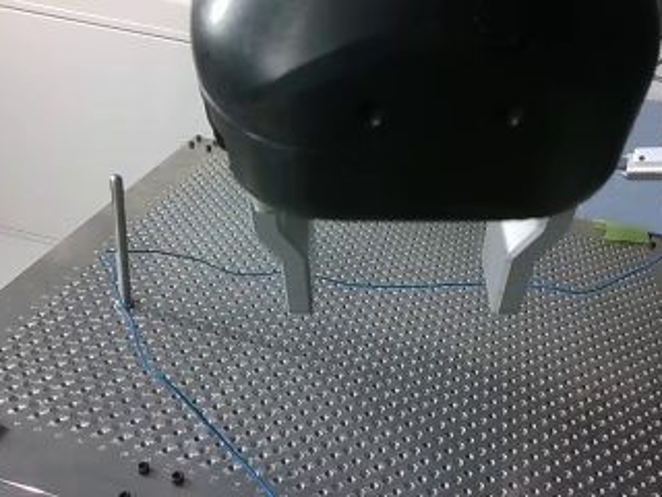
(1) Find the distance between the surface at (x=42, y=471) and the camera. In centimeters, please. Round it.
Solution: 51 centimeters from the camera.
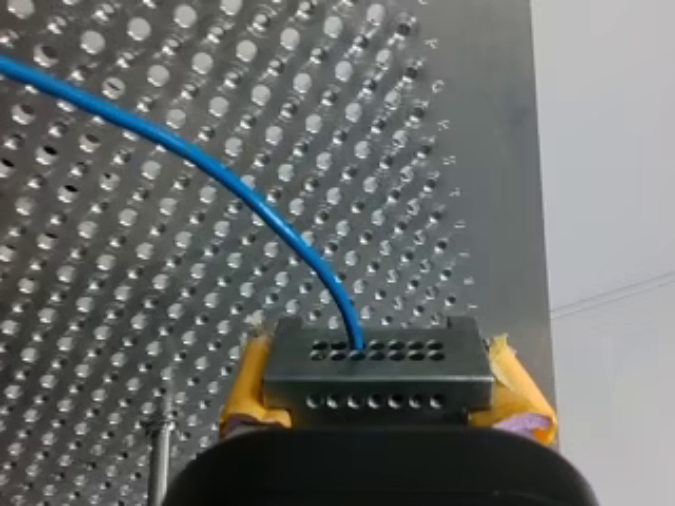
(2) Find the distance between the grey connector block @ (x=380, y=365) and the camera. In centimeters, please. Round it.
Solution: 11 centimeters from the camera.
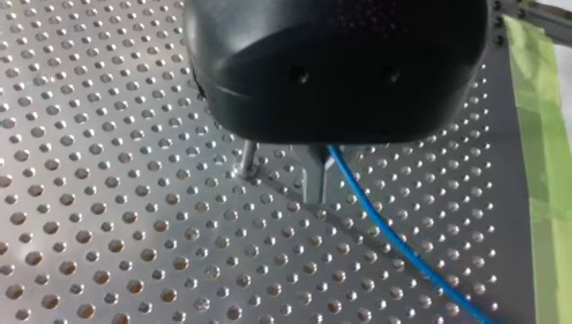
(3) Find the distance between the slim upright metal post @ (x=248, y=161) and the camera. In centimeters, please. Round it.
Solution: 28 centimeters from the camera.
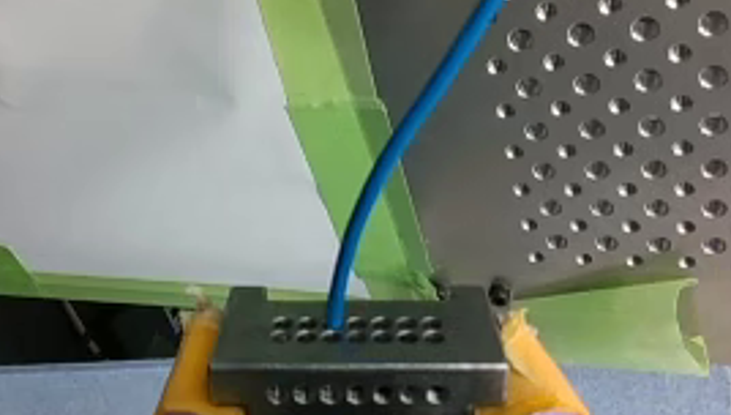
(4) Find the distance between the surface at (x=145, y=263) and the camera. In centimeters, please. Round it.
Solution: 47 centimeters from the camera.
